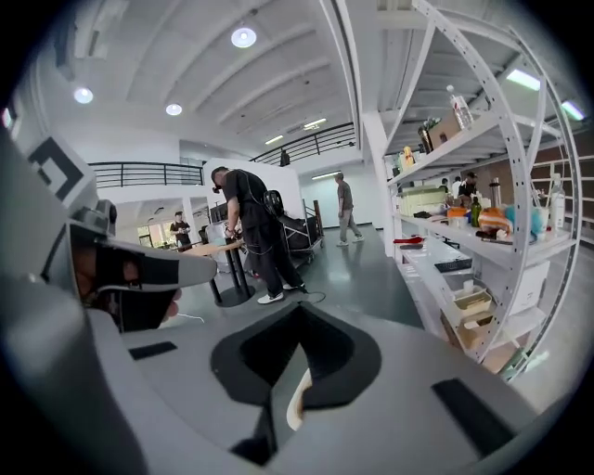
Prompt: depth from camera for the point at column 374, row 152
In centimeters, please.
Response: Approximately 174.0 centimeters.

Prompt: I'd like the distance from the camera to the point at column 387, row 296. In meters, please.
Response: Approximately 1.178 meters.

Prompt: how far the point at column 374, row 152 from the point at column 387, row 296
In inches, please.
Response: Approximately 74.7 inches.

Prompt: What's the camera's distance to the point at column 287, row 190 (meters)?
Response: Approximately 3.286 meters.

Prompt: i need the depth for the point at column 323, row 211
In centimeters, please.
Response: Approximately 541.0 centimeters.

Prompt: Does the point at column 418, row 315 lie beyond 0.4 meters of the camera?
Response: Yes.

